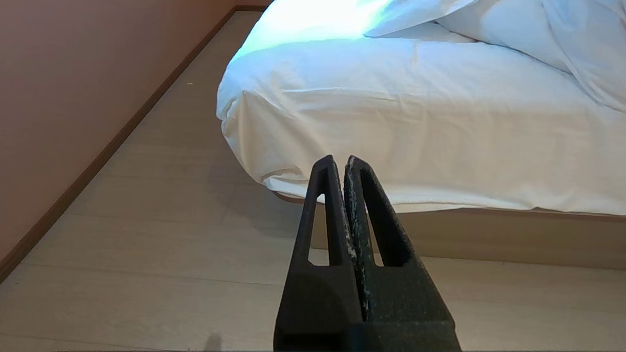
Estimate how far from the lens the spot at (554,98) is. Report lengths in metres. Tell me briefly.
About 0.565 m.
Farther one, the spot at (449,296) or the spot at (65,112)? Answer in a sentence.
The spot at (65,112) is the more distant one.
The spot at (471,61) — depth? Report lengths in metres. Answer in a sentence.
It's roughly 0.618 m from the lens.
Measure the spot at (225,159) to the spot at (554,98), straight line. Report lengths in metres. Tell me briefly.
Somewhere around 1.069 m.
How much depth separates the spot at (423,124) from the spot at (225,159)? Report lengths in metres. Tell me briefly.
Just about 0.698 m.
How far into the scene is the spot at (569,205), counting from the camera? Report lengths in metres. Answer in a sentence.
I'd estimate 0.658 m.
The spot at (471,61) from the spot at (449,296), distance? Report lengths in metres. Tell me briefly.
Straight line: 0.593 m.
